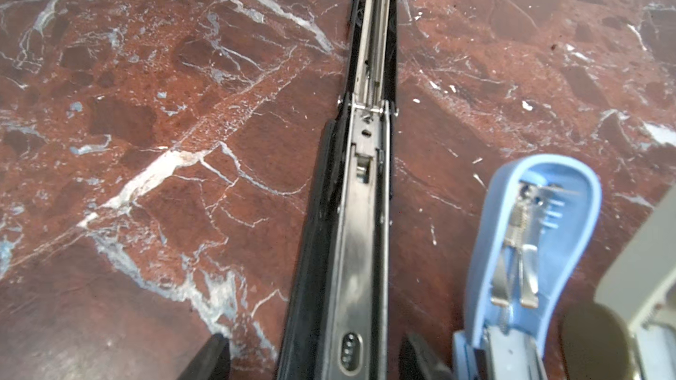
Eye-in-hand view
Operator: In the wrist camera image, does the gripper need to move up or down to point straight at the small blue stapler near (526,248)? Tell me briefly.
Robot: Up, as the camera sees it.
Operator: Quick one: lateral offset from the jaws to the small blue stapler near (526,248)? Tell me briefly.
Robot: Best guess: 0.072 m right.
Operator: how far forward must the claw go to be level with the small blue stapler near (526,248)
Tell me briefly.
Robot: Around 0.019 m forward.
